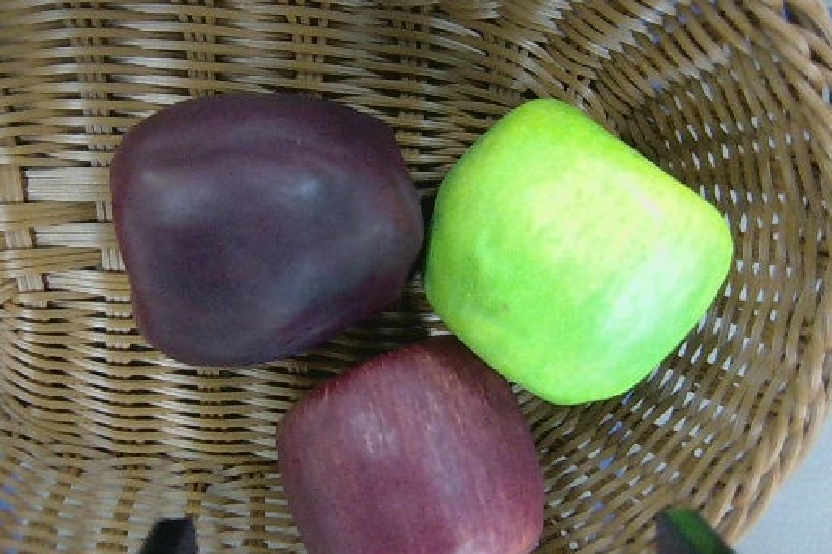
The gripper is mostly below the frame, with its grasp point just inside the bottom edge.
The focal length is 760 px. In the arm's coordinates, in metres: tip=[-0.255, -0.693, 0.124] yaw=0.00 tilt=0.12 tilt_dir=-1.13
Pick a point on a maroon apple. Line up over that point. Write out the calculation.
Maroon apple: at (411, 470)
Going straight down, the gripper lands at: (400, 433)
Gap right in the picture: about 0.003 m
Gap up in the picture: about -0.009 m
Picture right, in the arm's axes = (cos(yaw), sin(yaw)) = (cos(0.00), sin(0.00)) = (1.000, 0.000)
Picture up, in the arm's axes = (-sin(yaw), cos(yaw)) = (0.000, 1.000)
Move = gap right * picture right + gap up * picture up = 0.003 * (1.000, 0.000) + (-0.009) * (0.000, 1.000) = (0.003, -0.009) m
Target = tip + move = (-0.255, -0.693) + (0.003, -0.009) = (-0.252, -0.702) m
Distance to move = sqrt(0.003^2 + (-0.009)^2) = 0.009 m
Lined up to begin with (within 0.02 m)? 0.009 < 0.02, so yes
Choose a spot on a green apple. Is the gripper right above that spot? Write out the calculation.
Green apple: at (577, 259)
Going straight down, the gripper lands at: (400, 433)
Gap right in the picture: about 0.045 m
Gap up in the picture: about 0.049 m
Picture right, in the arm's axes = (cos(yaw), sin(yaw)) = (cos(0.00), sin(0.00)) = (1.000, 0.000)
Picture up, in the arm's axes = (-sin(yaw), cos(yaw)) = (0.000, 1.000)
Move = gap right * picture right + gap up * picture up = 0.045 * (1.000, 0.000) + 0.049 * (0.000, 1.000) = (0.045, 0.049) m
Target = tip + move = (-0.255, -0.693) + (0.045, 0.049) = (-0.210, -0.644) m
Distance to move = sqrt(0.045^2 + 0.049^2) = 0.067 m
Lined up (within 0.02 m)? 0.067 >= 0.02, so no
